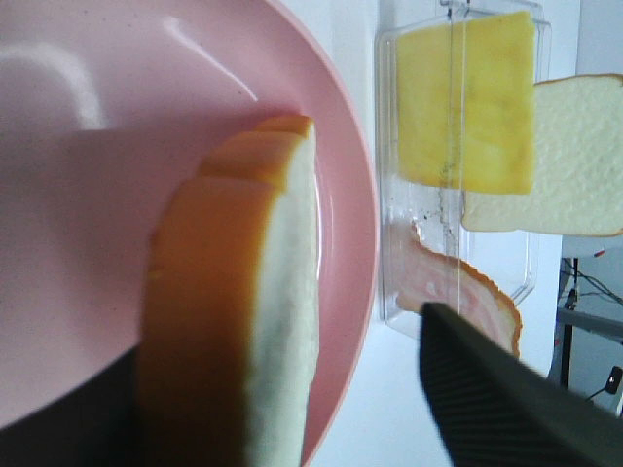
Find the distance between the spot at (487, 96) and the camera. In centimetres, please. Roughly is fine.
22

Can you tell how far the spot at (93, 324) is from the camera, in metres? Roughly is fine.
0.16

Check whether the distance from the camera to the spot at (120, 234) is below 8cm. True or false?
False

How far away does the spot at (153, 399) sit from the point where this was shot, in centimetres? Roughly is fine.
7

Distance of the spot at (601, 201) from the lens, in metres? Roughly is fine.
0.30

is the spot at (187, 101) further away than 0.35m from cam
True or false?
False

